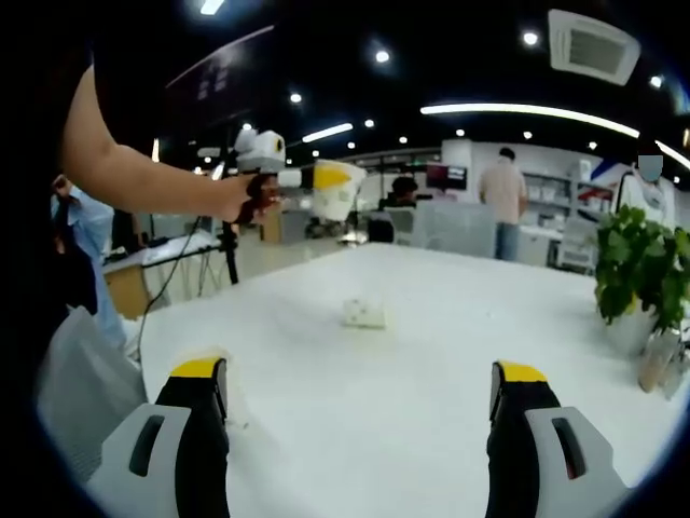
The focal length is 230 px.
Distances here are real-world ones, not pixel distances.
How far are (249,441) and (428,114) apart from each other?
16.360 feet

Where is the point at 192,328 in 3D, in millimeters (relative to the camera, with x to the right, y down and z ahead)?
(-374, 151, 405)

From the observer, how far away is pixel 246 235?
6.06 meters

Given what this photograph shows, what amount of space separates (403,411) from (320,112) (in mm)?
4639

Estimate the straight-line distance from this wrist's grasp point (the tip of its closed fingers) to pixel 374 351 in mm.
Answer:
266

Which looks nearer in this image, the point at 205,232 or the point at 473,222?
the point at 205,232

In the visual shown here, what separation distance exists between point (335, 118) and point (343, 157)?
163.3 cm

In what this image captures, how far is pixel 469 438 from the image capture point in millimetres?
181

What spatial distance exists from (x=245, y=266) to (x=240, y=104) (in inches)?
140.94

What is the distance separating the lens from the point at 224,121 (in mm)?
515

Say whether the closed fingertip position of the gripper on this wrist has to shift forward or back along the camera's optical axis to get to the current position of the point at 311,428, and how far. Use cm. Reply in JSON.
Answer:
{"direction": "forward", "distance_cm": 8.7}

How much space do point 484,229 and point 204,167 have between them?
6709 mm

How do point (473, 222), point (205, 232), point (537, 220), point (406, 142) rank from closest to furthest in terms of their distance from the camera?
point (205, 232)
point (473, 222)
point (537, 220)
point (406, 142)

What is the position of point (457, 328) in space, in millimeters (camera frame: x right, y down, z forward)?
(208, 137, 427)

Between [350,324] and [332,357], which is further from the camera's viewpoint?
[350,324]

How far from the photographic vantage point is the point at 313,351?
0.37m

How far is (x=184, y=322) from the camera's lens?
42.6cm

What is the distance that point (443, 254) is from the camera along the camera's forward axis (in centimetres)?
105.6

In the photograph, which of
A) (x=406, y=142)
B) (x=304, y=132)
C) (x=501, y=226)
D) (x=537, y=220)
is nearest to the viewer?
(x=501, y=226)

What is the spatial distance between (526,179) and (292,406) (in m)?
5.32

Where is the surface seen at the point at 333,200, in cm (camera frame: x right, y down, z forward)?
(-3.3, -8.9, 31.9)

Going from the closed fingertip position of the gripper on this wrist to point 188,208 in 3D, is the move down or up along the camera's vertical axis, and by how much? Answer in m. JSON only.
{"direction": "up", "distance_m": 0.131}

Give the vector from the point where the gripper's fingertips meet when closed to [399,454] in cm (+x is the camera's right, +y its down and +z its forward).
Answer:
(3.4, 15.2, 5.0)

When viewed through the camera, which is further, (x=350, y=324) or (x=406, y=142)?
(x=406, y=142)

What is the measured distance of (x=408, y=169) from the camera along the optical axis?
546.5 cm

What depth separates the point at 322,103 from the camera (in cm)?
327.3

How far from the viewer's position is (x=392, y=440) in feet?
0.65
